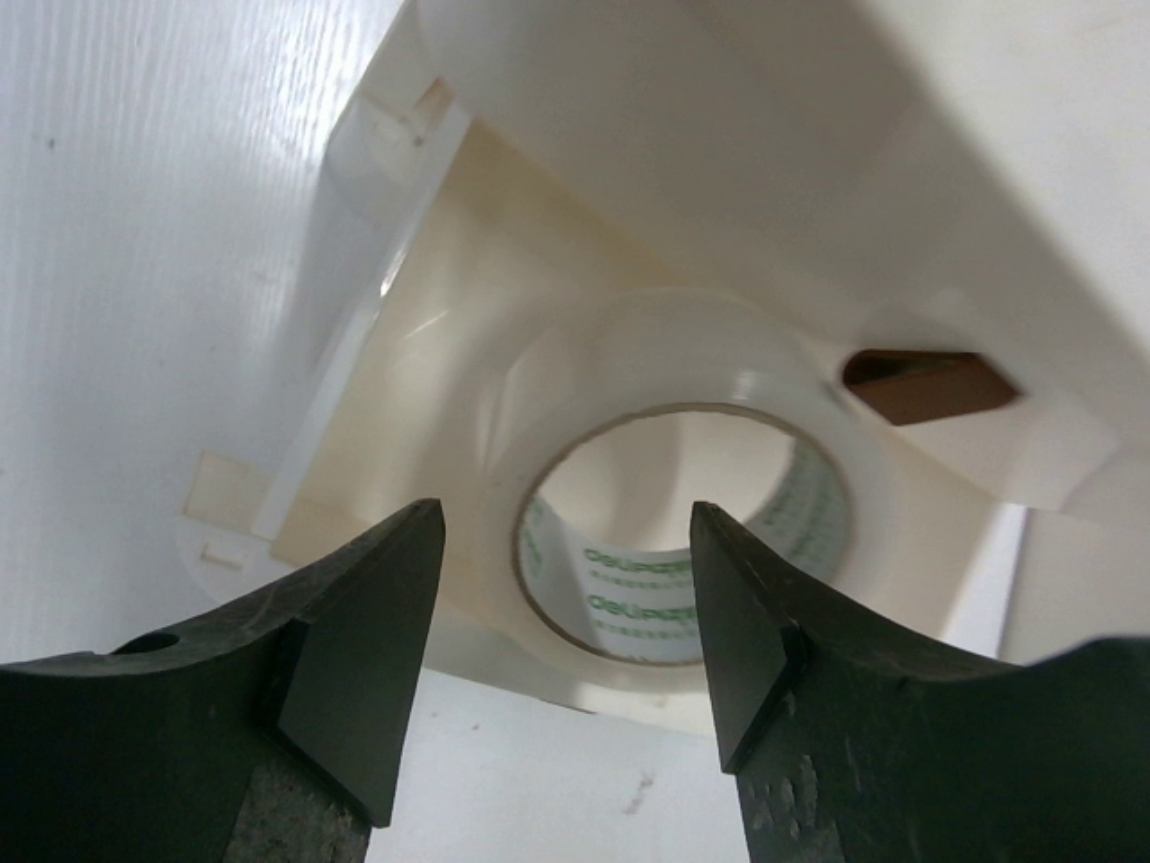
Which horizontal direction in the frame leads the white tape roll to the open white drawer at (406, 369)?
A: right
B: left
B
i want the dark red-brown handle at (928, 383) where the open white drawer at (406, 369) is. how far left/right, up/down and forward/back in camera terms?
A: right 6.0 inches, up 0.6 inches, forward 5.7 inches
B: left 6.0 inches, up 0.6 inches, forward 5.7 inches
B
Does the dark red-brown handle lie closer to the camera than the white tape roll, or farther from it?
A: closer
B: farther
A
To get to the white tape roll, does the open white drawer at (406, 369) need to travel up or down in the frame?
A: up
B: down
B
